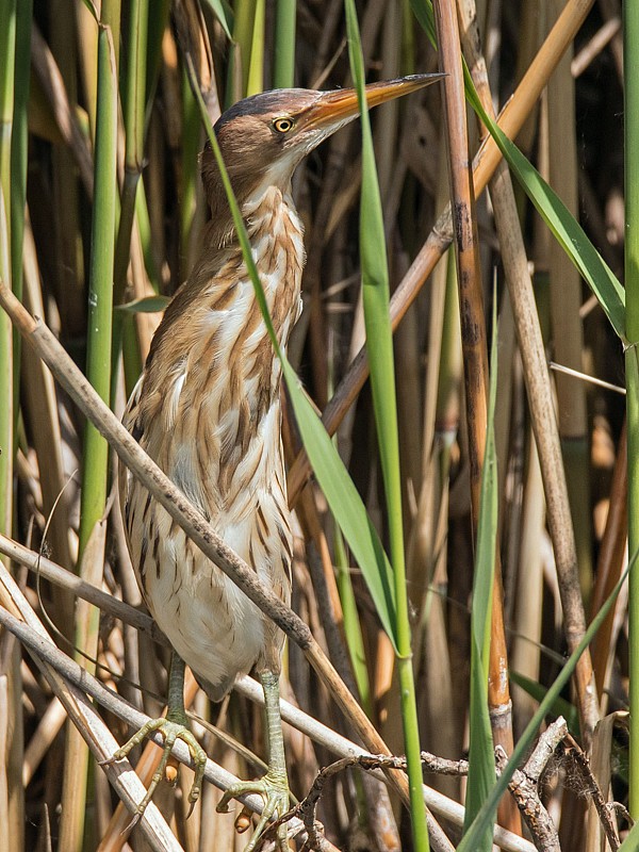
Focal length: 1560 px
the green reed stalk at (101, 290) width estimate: 1cm.
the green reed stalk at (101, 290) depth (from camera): 70cm.
